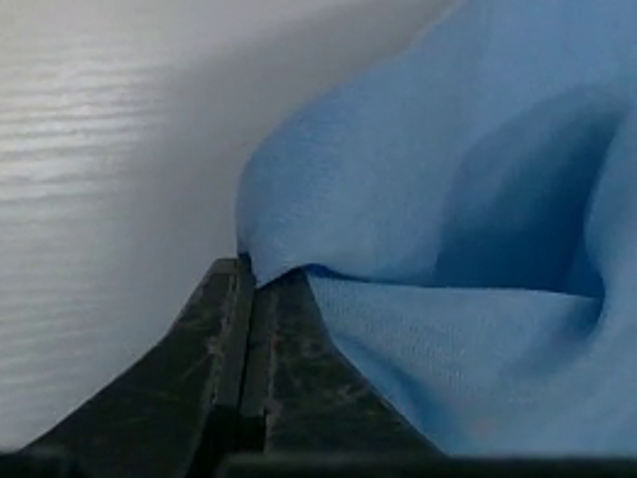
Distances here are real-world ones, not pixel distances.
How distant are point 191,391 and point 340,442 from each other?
19 mm

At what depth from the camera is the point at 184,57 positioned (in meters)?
0.215

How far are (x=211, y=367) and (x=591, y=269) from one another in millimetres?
144

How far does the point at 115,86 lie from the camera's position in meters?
0.214

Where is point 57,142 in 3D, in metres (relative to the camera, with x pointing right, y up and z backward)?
(-0.060, 0.022, -0.215)

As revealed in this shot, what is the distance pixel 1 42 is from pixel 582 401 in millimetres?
155

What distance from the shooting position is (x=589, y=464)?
0.034 m

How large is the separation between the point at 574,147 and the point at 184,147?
9.1 cm

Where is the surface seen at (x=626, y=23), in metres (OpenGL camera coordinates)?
(0.072, 0.051, -0.222)

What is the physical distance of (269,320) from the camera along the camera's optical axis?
115 mm

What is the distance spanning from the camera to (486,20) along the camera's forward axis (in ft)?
0.703

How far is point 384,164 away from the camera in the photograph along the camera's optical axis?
198mm

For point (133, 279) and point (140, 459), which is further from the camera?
point (133, 279)

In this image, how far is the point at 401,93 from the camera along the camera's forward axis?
0.668 ft

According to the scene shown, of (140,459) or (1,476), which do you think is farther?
(140,459)

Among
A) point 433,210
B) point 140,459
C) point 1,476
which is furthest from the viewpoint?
point 433,210

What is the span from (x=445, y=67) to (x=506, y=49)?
0.017m

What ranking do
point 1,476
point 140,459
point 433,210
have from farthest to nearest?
point 433,210 > point 140,459 > point 1,476

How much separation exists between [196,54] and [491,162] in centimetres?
7.2

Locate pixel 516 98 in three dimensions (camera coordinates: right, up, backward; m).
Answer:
(0.045, 0.032, -0.219)

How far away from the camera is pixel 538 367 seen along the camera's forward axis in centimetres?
21.7

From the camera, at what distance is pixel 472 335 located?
0.687 ft
